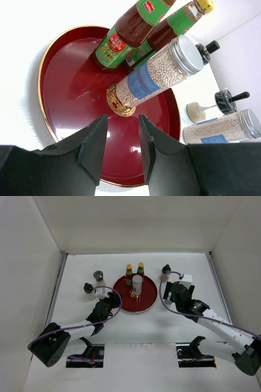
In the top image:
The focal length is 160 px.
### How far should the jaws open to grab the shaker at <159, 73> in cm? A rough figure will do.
approx. 5 centimetres

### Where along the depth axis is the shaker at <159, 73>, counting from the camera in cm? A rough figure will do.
approx. 23 centimetres

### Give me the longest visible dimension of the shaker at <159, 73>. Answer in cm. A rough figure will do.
approx. 15 centimetres

